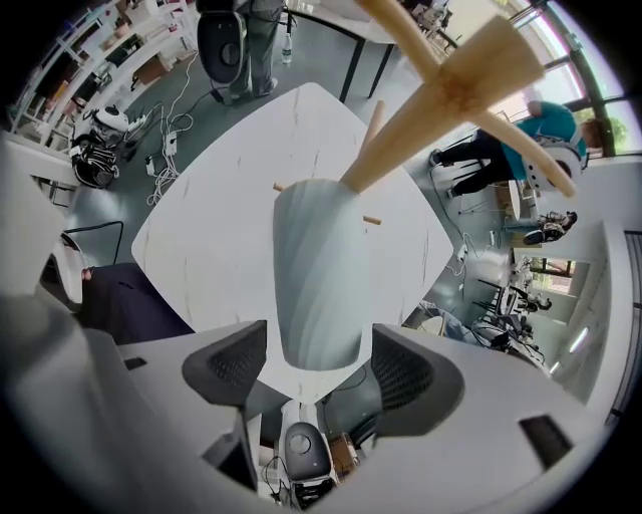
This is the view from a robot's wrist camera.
how far away is the point at column 208, row 317 from the camera in this shot
Use m.
=> Depth: 0.302 m.
I want to know how far the pale cup @ column 319, row 281 is from the point at column 349, row 195. Use m.
=> roughly 0.064 m
How far off is the pale cup @ column 319, row 281 from whoever took this picture? Use m.
=> It's 0.089 m away.
depth from camera for the point at column 407, row 208
Use m.
=> I'd say 0.374 m.
